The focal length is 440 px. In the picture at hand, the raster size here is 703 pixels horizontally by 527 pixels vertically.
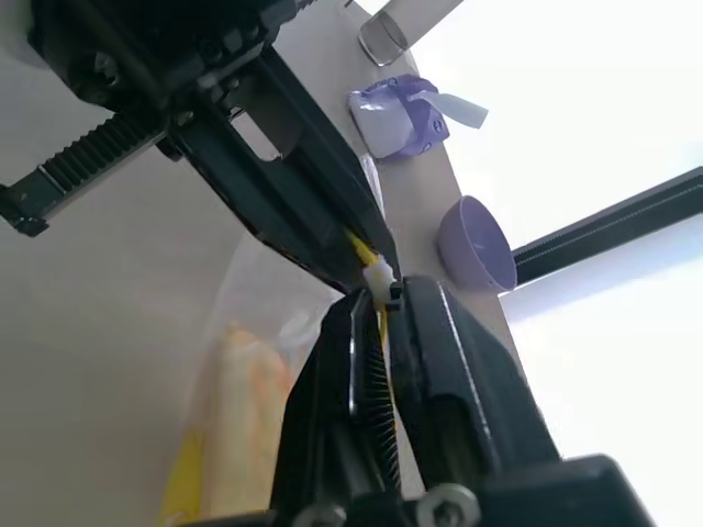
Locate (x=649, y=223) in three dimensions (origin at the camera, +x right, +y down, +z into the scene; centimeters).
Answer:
(49.7, -6.7, 70.6)

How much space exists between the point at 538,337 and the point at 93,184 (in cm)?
82.0

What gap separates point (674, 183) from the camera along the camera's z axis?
697 millimetres

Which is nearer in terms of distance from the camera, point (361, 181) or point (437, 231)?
point (361, 181)

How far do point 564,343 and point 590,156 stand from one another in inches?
13.81

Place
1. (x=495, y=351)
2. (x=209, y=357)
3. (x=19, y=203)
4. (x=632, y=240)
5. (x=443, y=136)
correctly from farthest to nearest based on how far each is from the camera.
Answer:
(x=632, y=240)
(x=443, y=136)
(x=209, y=357)
(x=19, y=203)
(x=495, y=351)

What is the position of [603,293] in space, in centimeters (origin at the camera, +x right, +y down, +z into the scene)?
(44.1, 5.1, 74.0)

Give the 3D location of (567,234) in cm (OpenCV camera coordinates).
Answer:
(40.5, -5.5, 79.3)

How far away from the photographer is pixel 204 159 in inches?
4.42

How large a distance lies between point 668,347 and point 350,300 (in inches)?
31.15

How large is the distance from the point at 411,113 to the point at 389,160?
6.1 cm

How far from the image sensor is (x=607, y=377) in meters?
0.726

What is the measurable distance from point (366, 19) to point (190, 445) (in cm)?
70.4

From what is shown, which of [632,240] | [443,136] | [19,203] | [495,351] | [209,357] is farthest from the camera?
[632,240]

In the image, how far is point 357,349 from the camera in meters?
0.074

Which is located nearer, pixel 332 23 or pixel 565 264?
pixel 332 23

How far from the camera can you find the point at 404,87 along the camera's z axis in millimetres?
500

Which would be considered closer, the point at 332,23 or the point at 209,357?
the point at 209,357

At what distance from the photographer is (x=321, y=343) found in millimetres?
78

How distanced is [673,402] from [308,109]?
786 millimetres

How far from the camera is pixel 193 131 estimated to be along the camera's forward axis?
0.113 m

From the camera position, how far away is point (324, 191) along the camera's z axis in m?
0.119

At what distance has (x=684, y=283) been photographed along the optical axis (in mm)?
675
